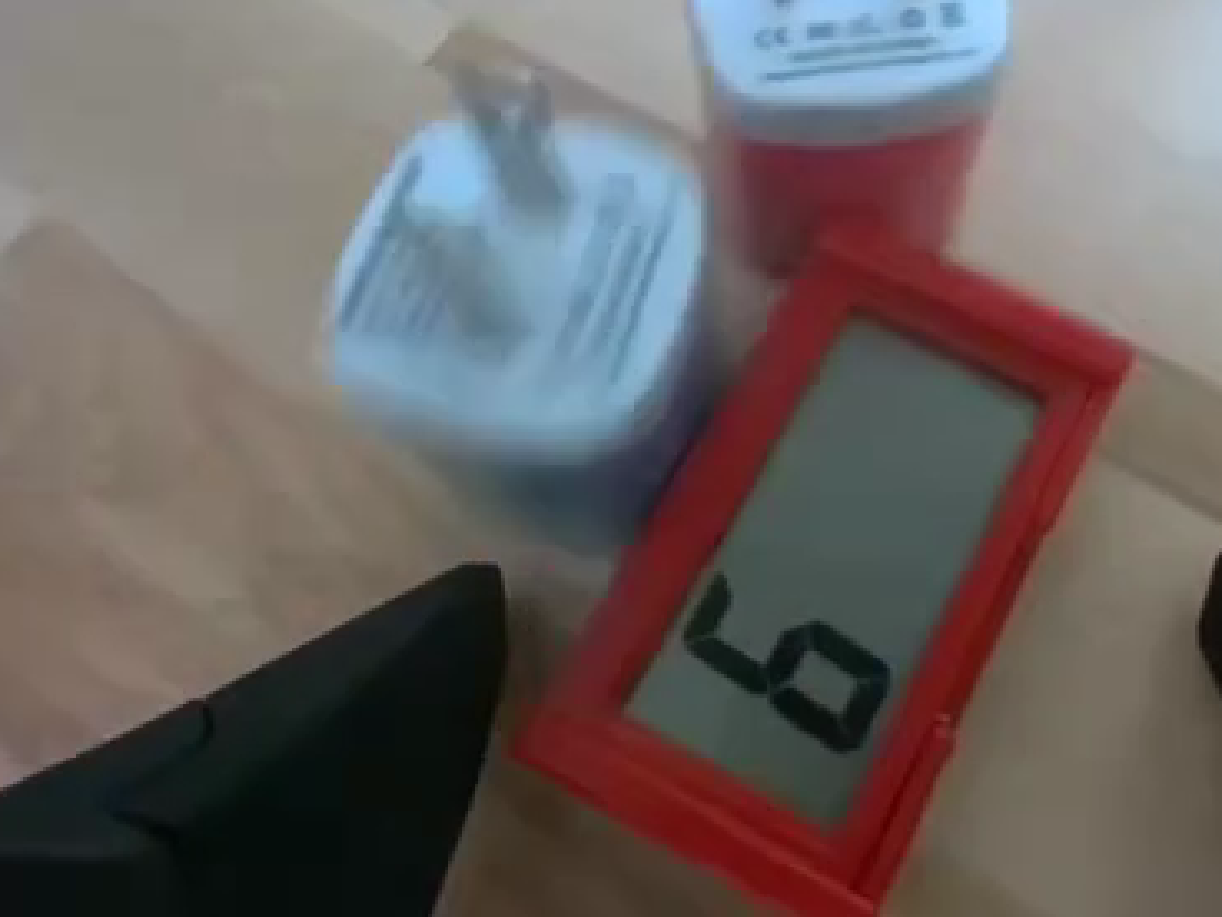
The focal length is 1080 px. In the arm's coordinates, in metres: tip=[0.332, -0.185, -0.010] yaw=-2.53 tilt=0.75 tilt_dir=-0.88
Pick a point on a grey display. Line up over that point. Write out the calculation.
Grey display: pixel (785, 662)
Spot straight below the gripper: (873, 596)
Gap right in the image ≈ -0.008 m
Gap up in the image ≈ -0.008 m
Image right, in the arm's axes = (cos(yaw), sin(yaw)) = (cos(-2.53), sin(-2.53)) = (-0.819, -0.574)
Image up, in the arm's axes = (-sin(yaw), cos(yaw)) = (0.574, -0.819)
Move = gap right × image right + gap up × image up = -0.008 × (-0.819, -0.574) + (-0.008) × (0.574, -0.819) = (0.002, 0.011) m
New position = tip + move = (0.332, -0.185) + (0.002, 0.011) = (0.334, -0.174) m
Length of the move = √(0.002² + 0.011²) = 0.011 m
Lined up to begin with (within 0.02 m)? 0.011 < 0.02, so yes
